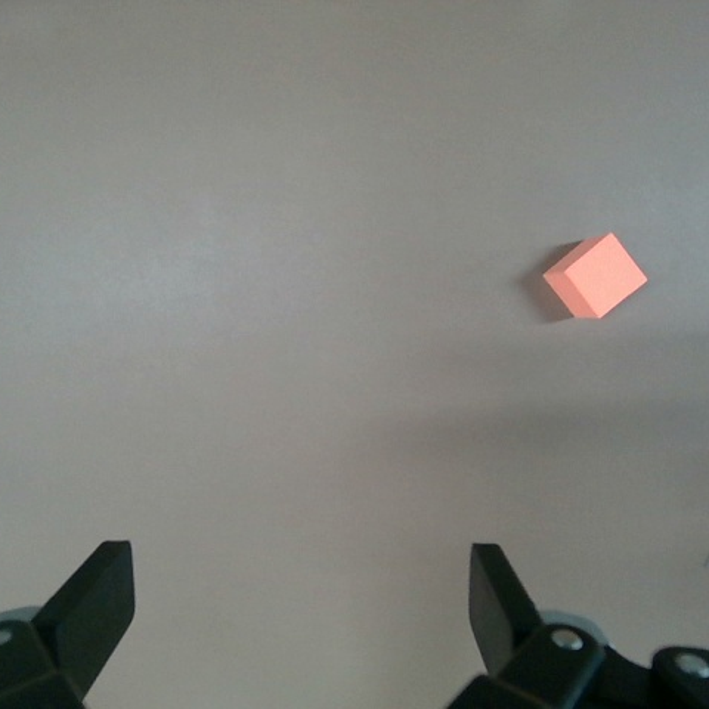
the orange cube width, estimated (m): 0.077
